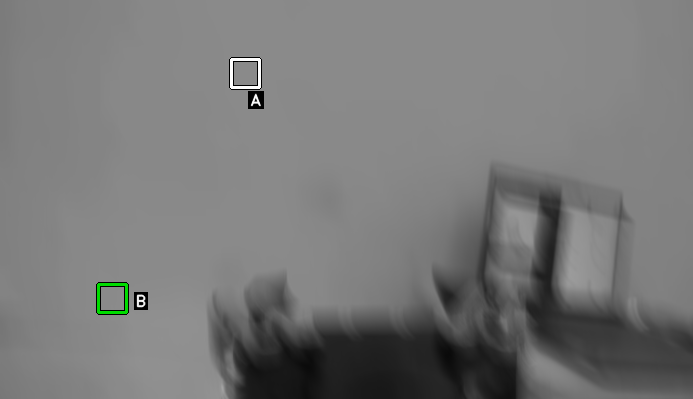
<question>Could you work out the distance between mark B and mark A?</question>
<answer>~47.1 centimeters</answer>
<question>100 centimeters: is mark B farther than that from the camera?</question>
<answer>no</answer>
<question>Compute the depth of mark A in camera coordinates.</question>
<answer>~66.4 centimeters</answer>
